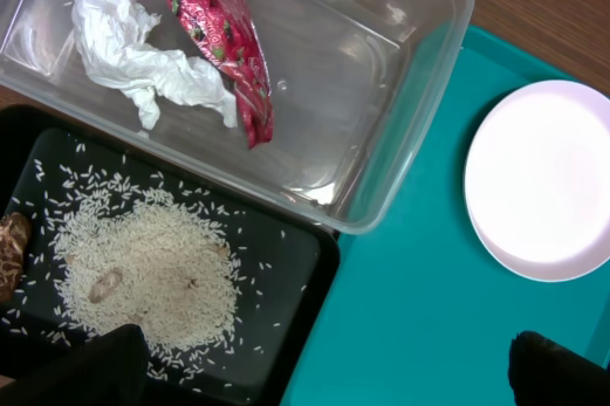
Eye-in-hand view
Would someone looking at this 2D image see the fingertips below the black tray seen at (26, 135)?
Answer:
Yes.
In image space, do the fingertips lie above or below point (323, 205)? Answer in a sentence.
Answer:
The fingertips appear below point (323, 205) in the 2D image.
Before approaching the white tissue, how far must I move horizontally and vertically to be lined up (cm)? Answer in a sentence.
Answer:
Relative to where the gripper currently aims, the white tissue lies 14.3 centimetres to the left and 4.8 centimetres up.
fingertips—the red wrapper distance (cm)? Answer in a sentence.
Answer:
The straight-line distance between the gripper tips and the red wrapper is 27.1 centimetres.
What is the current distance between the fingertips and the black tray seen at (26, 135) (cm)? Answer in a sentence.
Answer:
From the fingertips, the distance to the black tray comes to 32.1 centimetres.
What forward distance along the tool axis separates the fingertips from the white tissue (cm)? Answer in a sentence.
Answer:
Projected onto the approach axis, the distance from the fingertips to the white tissue comes to 21.1 centimetres.
